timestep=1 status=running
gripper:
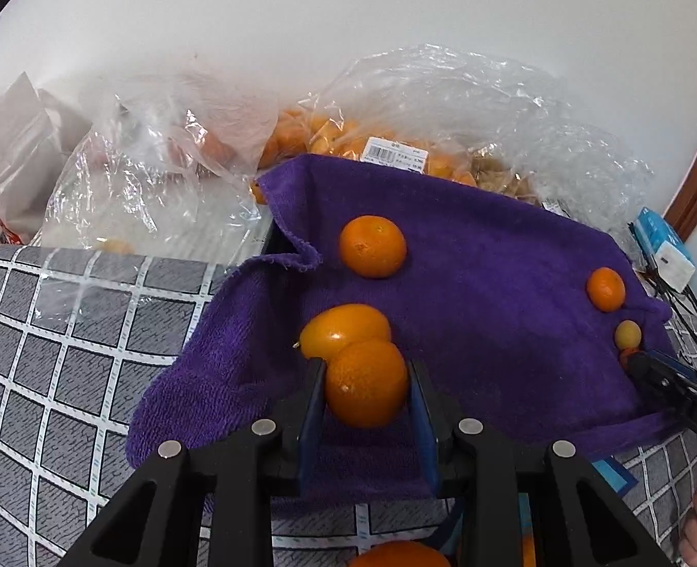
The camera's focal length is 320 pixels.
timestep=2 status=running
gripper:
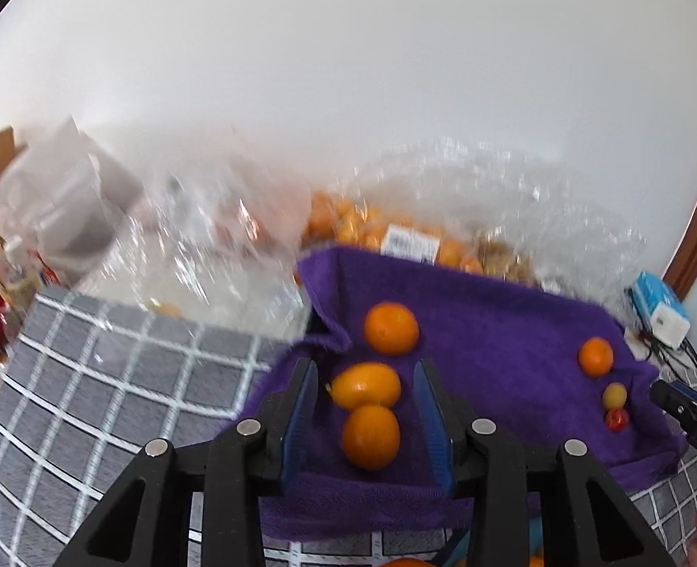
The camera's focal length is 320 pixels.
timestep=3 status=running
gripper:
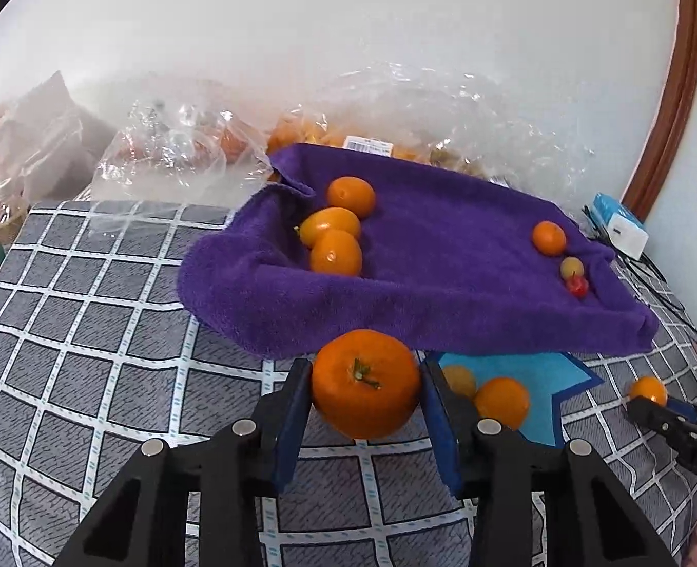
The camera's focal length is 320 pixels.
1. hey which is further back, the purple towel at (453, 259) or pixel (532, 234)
pixel (532, 234)
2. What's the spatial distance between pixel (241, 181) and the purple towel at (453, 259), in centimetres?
18.8
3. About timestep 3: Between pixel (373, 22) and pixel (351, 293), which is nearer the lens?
pixel (351, 293)
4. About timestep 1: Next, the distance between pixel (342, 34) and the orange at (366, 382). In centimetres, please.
35.3
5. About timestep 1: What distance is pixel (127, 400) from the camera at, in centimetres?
11.9
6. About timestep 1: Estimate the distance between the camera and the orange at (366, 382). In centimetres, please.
10.0
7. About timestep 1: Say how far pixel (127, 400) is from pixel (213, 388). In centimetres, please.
7.1
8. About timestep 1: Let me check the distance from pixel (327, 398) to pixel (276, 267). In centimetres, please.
6.6
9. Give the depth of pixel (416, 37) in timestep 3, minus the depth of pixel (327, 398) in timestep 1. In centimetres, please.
23.8
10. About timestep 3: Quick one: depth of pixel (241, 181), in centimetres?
24.5
